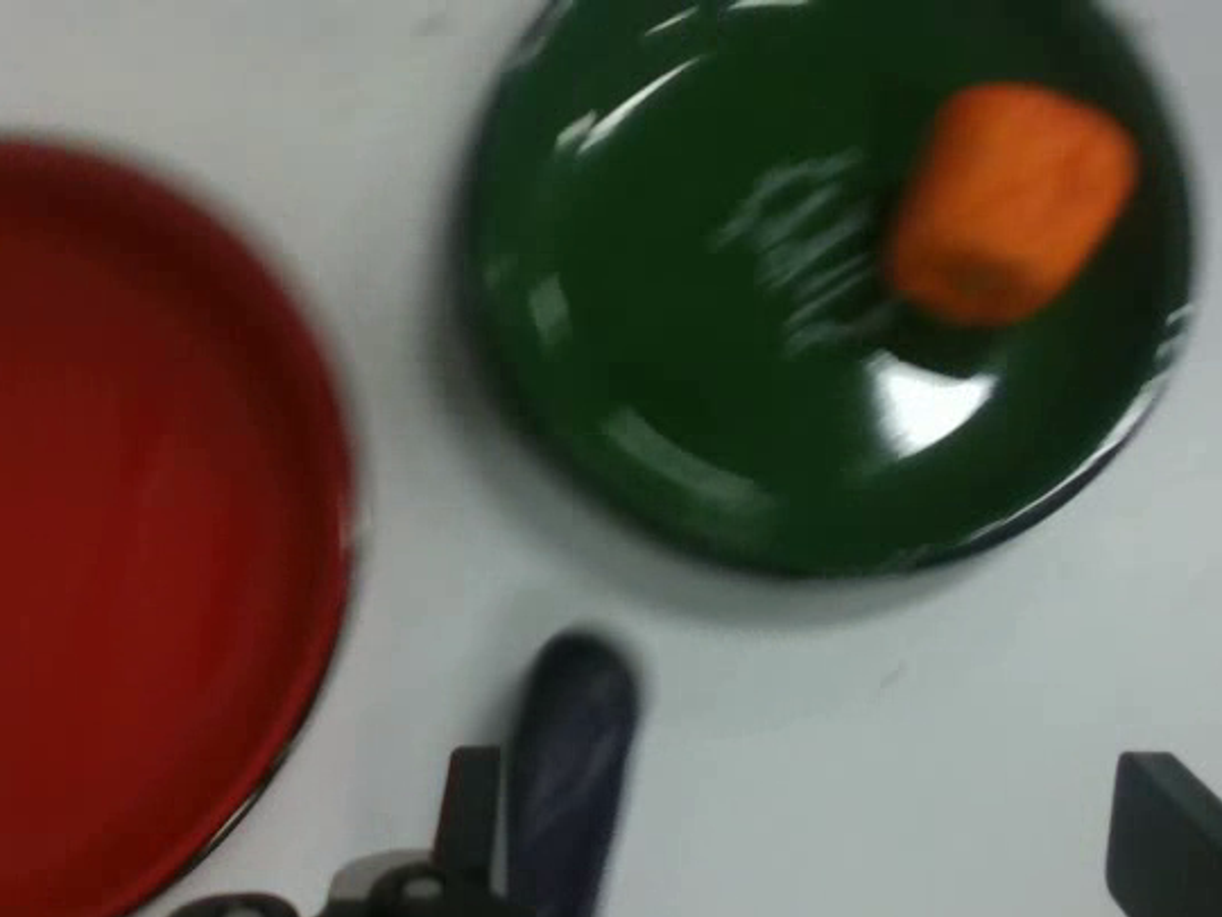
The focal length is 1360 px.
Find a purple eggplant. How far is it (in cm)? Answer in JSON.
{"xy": [571, 761], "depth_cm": 36.7}
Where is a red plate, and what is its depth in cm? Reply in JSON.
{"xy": [75, 567], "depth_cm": 42.1}
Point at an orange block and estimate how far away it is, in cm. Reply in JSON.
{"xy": [1010, 200], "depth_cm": 39.4}
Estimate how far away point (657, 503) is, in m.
0.41
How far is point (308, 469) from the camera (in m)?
0.42
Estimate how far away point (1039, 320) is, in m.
0.44
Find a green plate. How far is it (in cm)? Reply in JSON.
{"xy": [709, 363], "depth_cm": 43.6}
